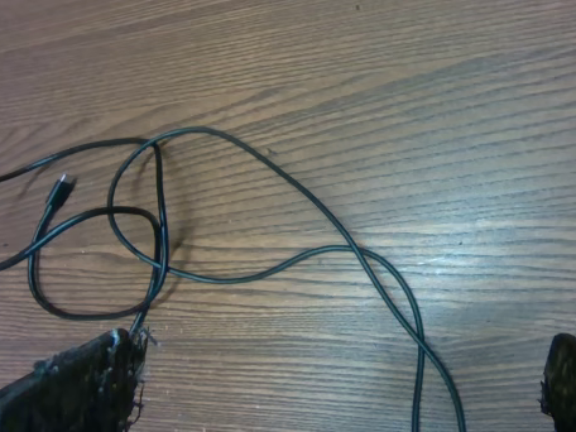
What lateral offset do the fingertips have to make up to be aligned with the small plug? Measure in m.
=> 0.250 metres to the left
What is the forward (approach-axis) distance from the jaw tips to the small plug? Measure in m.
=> 0.256 metres
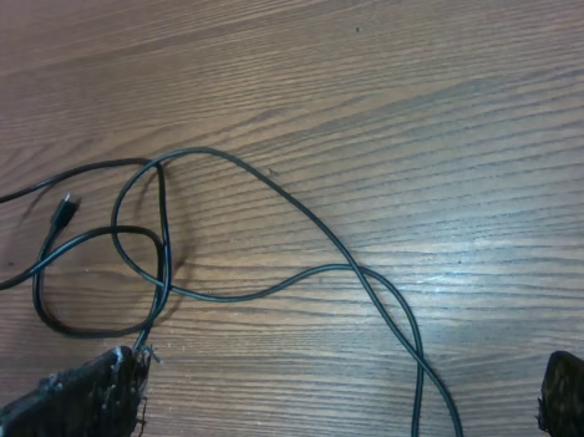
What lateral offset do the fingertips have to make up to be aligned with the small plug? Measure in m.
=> 0.249 metres to the left
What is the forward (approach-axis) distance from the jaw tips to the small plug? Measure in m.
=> 0.254 metres
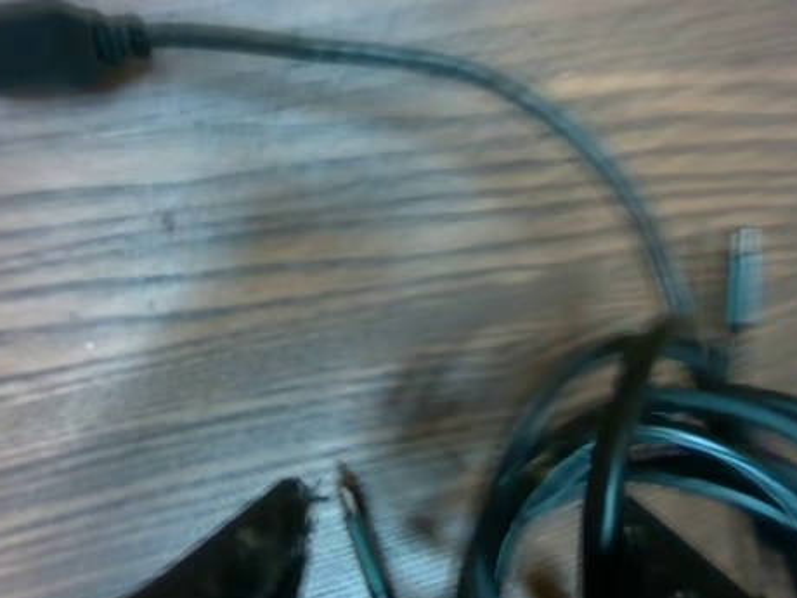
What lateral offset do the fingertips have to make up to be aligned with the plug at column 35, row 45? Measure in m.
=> 0.090 metres to the left
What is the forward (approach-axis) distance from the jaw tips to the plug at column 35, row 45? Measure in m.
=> 0.062 metres
